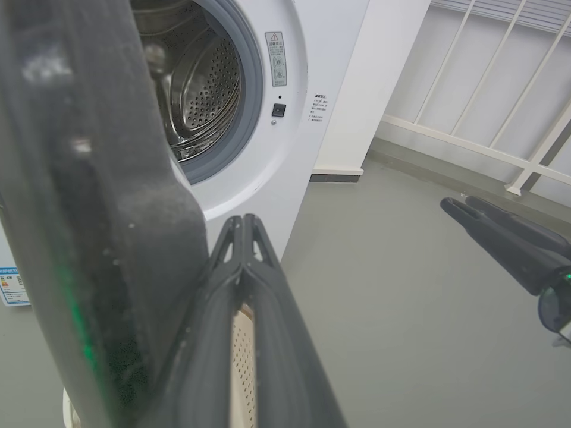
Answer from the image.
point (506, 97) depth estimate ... 154.6 cm.
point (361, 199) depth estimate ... 135.1 cm.
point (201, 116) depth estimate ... 82.4 cm.
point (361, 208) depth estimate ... 127.8 cm.
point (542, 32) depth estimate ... 136.2 cm.
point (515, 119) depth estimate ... 156.8 cm.
